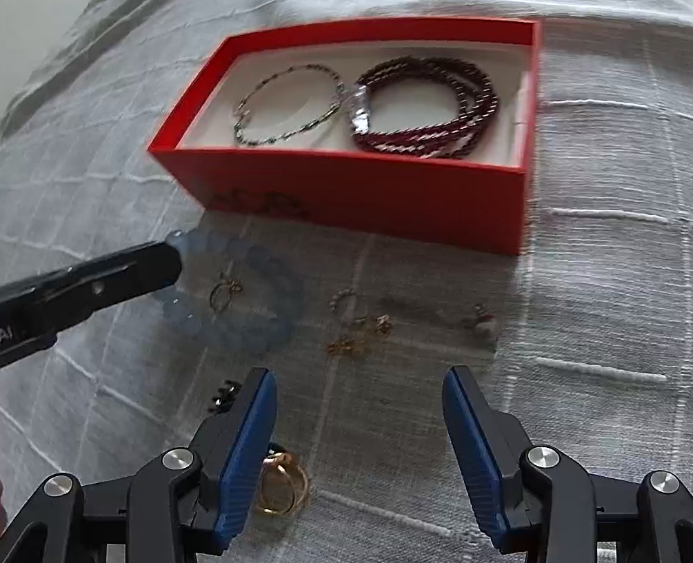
<question>Distance of the surface at column 685, row 183 relative to the small earrings @ column 359, row 329?</question>
<answer>0.169 m</answer>
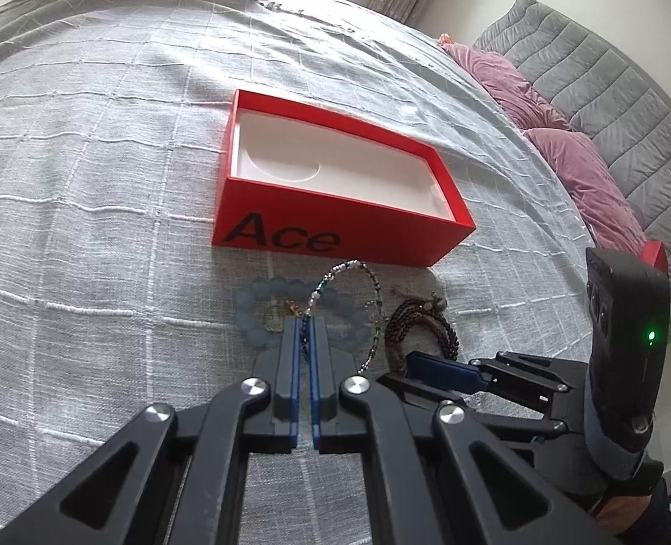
<question>Distance of the surface at column 230, row 224 relative to the open red box @ column 341, row 234?</question>
<answer>0.067 m</answer>
